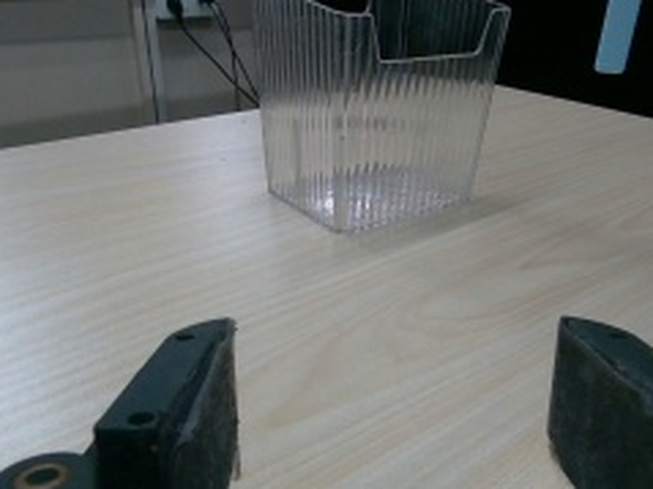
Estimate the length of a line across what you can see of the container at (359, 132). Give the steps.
Physical span ≈ 12.2 cm
Opposite edges: (263, 110), (487, 110)
Span in pixels = 487 - 263 = 224 px
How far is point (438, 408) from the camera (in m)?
0.200
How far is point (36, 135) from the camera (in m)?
1.464
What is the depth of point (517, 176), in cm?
40.3
